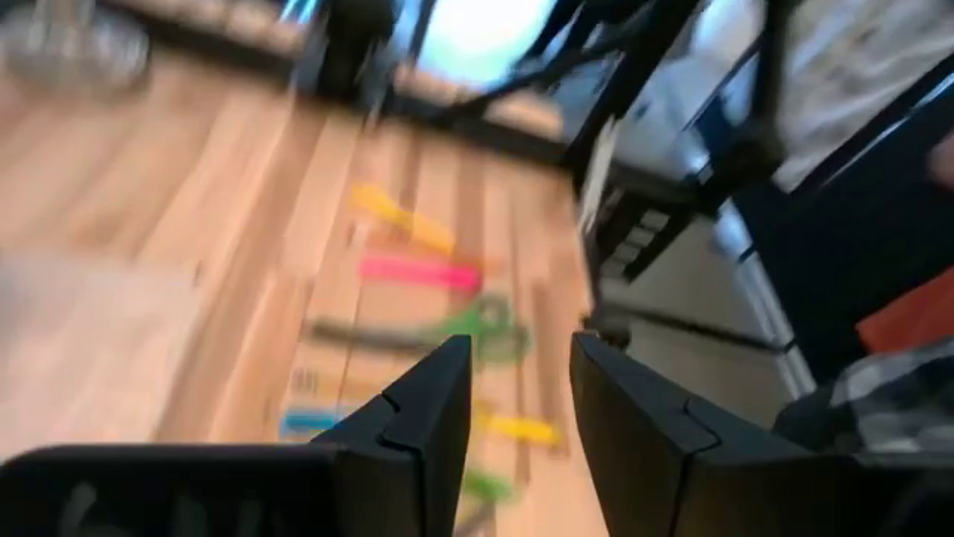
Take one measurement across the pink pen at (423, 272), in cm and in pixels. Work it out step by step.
Actual size ≈ 13.5 cm
Edge pixels: (361, 264), (481, 280)
Size in the image = √((481 - 361)² + (280 - 264)²) = 121 px
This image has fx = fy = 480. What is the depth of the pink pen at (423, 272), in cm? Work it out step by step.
Depth = focal length × actual size / size in the image = 480 × 13.5 / 121 = 53.6 cm
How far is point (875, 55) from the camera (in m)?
2.148
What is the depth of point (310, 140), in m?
0.600
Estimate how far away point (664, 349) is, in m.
2.002
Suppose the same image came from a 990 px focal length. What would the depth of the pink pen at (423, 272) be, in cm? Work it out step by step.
Depth = focal length × actual size / size in the image = 990 × 13.5 / 121 = 110.5 cm
